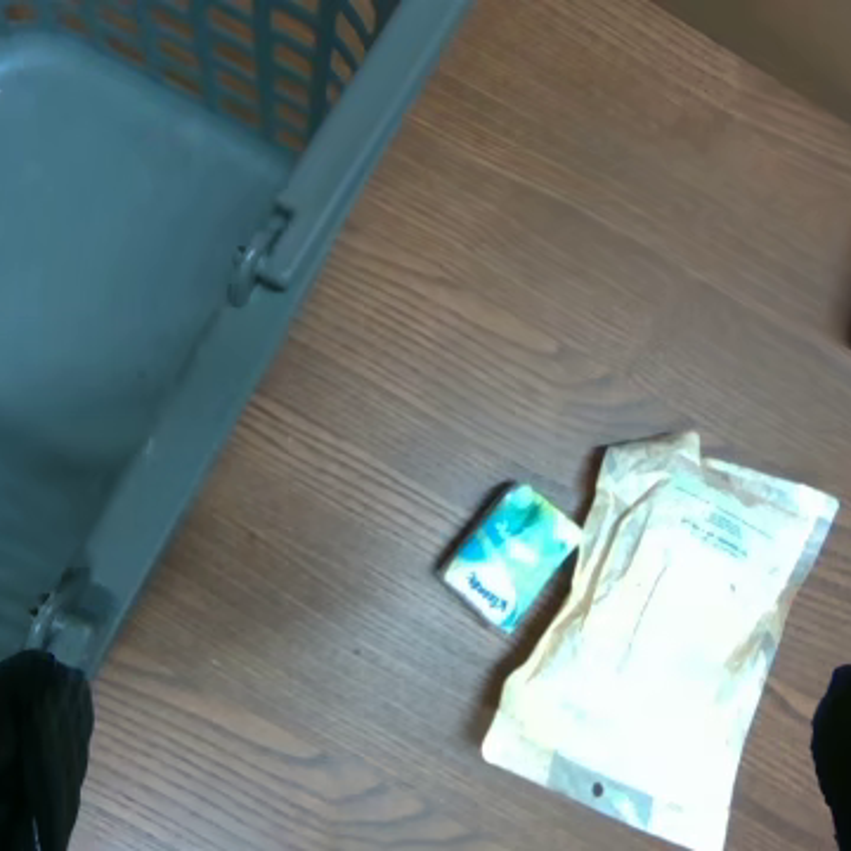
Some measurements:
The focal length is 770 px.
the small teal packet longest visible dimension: 7.3 cm
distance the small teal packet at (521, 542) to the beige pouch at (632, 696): 10.8 cm
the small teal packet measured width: 5.0 cm
